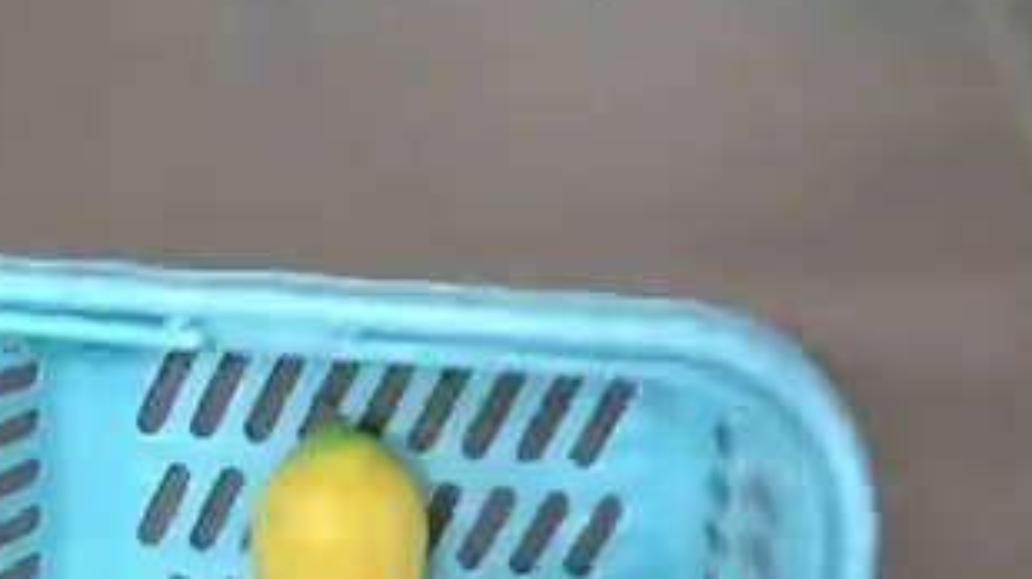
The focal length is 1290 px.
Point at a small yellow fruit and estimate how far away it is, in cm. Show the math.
Position in the image: (341, 514)
Endpoints: (258, 515), (426, 571)
Size in the image = √((426 - 258)² + (571 - 515)²) = 177 px
Real size ≈ 6.5 cm
Distance from the camera = focal length · real size / size in the image = 1290 · 6.5 / 177 = 47.4 cm
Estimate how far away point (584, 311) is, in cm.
32.9
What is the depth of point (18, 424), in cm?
48.5
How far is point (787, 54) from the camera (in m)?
0.480
